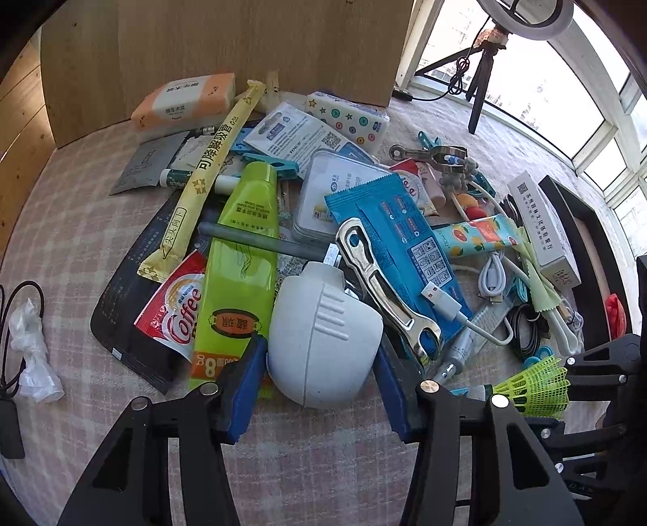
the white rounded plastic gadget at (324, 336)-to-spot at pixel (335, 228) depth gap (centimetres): 6
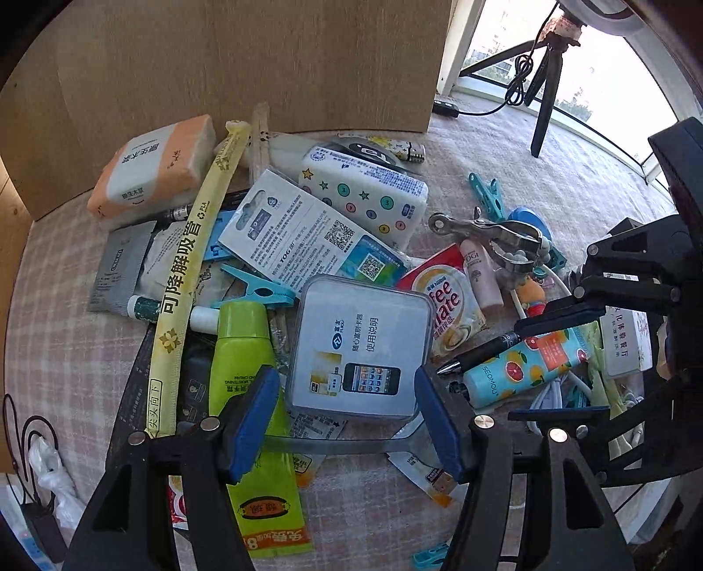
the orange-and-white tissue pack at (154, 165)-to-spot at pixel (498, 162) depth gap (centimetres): 9
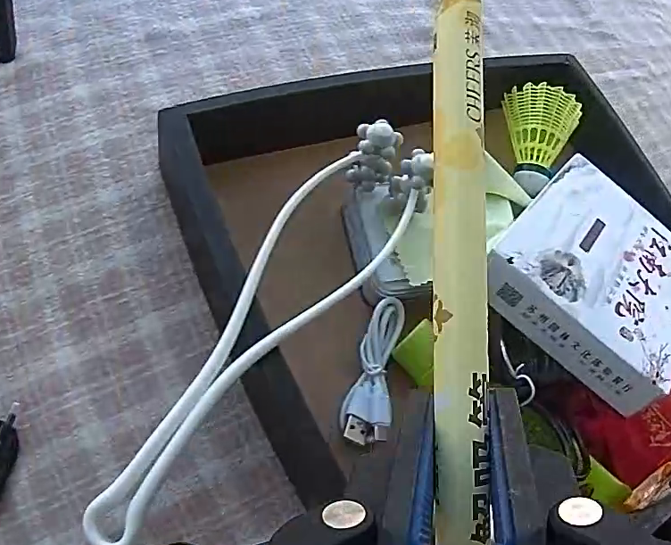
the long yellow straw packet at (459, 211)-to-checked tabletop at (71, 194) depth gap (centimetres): 17
